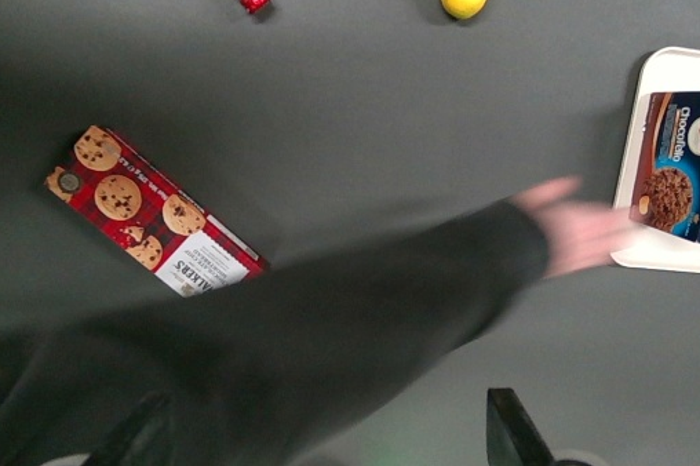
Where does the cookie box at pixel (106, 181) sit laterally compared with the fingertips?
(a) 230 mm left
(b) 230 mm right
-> (a)
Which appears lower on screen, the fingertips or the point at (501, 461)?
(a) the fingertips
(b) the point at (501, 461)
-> (b)
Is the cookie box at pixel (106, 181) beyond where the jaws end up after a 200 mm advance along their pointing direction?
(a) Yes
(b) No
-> (a)
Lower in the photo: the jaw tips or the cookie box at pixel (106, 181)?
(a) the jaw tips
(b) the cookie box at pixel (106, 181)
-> (a)
